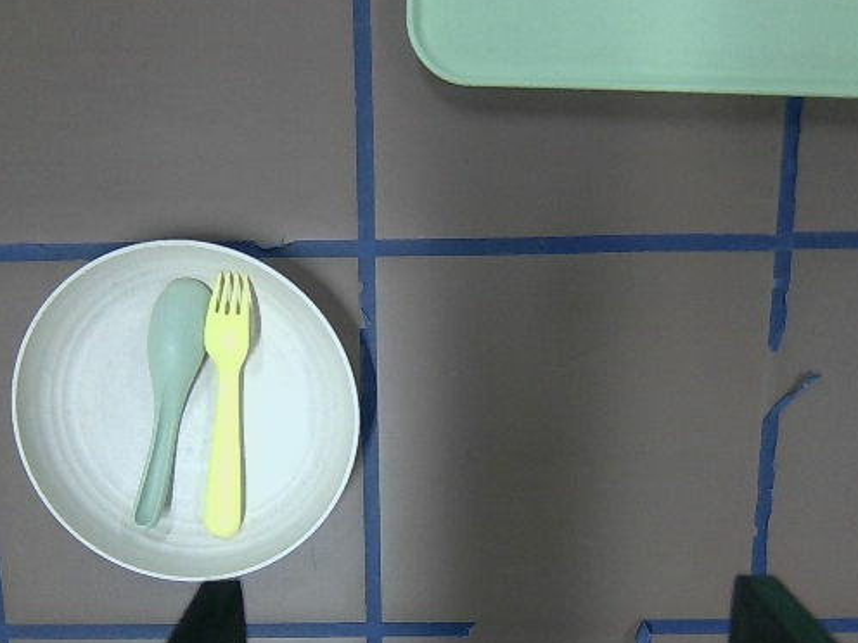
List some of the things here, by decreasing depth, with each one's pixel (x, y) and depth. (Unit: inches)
white plate: [82, 394]; 19.2 in
green spoon: [175, 341]; 18.3 in
yellow fork: [227, 325]; 18.1 in

